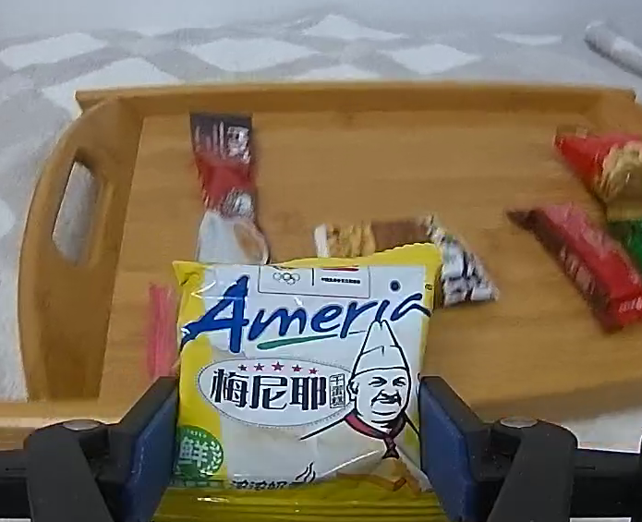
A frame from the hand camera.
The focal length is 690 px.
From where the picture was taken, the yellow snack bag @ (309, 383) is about 0.149 metres away.
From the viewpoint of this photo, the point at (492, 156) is 0.394 metres away.
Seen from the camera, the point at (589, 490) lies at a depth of 0.094 metres.
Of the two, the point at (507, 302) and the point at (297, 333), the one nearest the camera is the point at (297, 333).
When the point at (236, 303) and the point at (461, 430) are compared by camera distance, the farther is the point at (236, 303).
